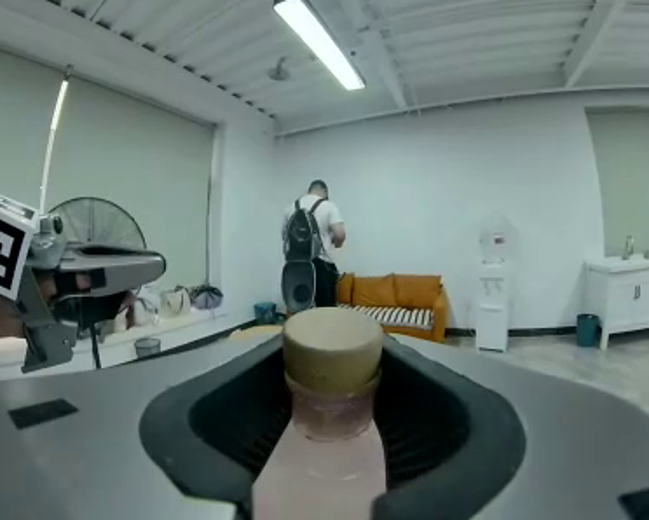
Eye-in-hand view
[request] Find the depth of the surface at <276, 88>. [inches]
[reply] Roughly 104.3 in.
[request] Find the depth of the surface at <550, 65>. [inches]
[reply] Roughly 68.8 in.
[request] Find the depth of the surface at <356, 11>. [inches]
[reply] Roughly 50.8 in.
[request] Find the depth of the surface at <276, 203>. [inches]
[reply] Roughly 150.2 in.
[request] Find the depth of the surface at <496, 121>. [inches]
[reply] Roughly 94.2 in.
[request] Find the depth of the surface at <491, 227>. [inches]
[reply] Roughly 93.4 in.
